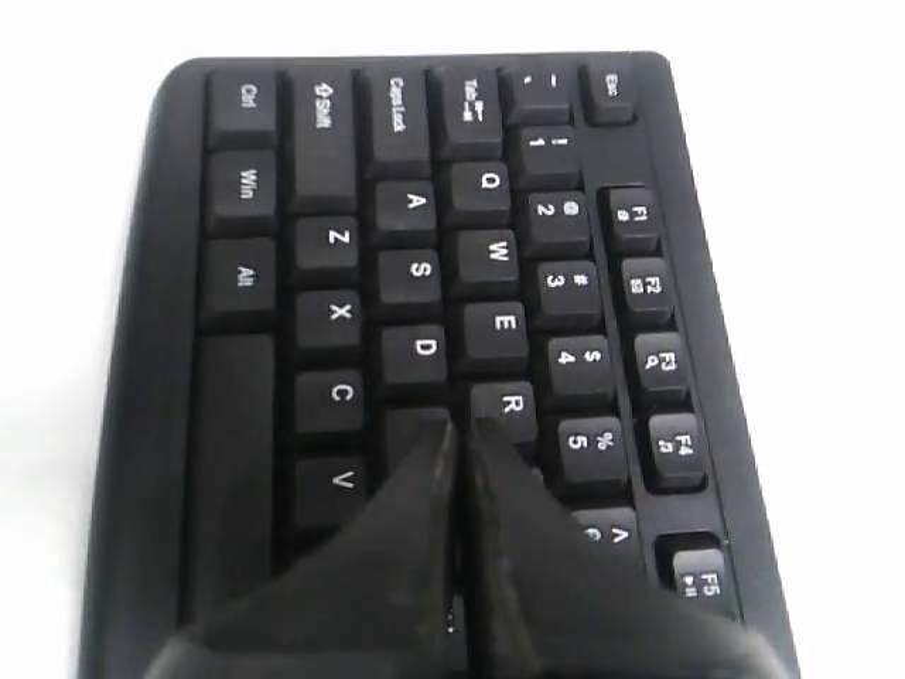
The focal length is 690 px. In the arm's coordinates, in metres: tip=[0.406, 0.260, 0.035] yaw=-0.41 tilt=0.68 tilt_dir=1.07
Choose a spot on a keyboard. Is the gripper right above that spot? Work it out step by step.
Keyboard: at (378, 246)
Going straight down, the gripper lands at: (445, 512)
Error right in the image ≈ -0.017 m
Error up in the image ≈ 0.061 m
Image right, in the arm's axes = (cos(yaw), sin(yaw)) = (cos(-0.41), sin(-0.41)) = (0.917, -0.399)
Image up, in the arm's axes = (-sin(yaw), cos(yaw)) = (0.399, 0.917)
Move = error right × image right + error up × image up = -0.017 × (0.917, -0.399) + 0.061 × (0.399, 0.917) = (0.009, 0.063) m
Target = tip + move = (0.406, 0.260) + (0.009, 0.063) = (0.415, 0.323) m
Distance to move = √(0.009² + 0.063²) = 0.064 m
Lined up (within 0.02 m)? 0.064 ≥ 0.02, so no
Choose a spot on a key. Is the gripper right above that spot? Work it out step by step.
Key: at (236, 268)
Going straight down, the gripper lands at: (445, 512)
Error right in the image ≈ -0.050 m
Error up in the image ≈ 0.054 m
Image right, in the arm's axes = (cos(yaw), sin(yaw)) = (cos(-0.41), sin(-0.41)) = (0.917, -0.399)
Image up, in the arm's axes = (-sin(yaw), cos(yaw)) = (0.399, 0.917)
Move = error right × image right + error up × image up = -0.050 × (0.917, -0.399) + 0.054 × (0.399, 0.917) = (-0.024, 0.069) m
Target = tip + move = (0.406, 0.260) + (-0.024, 0.069) = (0.382, 0.329) m
Distance to move = √((-0.024)² + 0.069²) = 0.073 m
Lined up (within 0.02 m)? 0.073 ≥ 0.02, so no
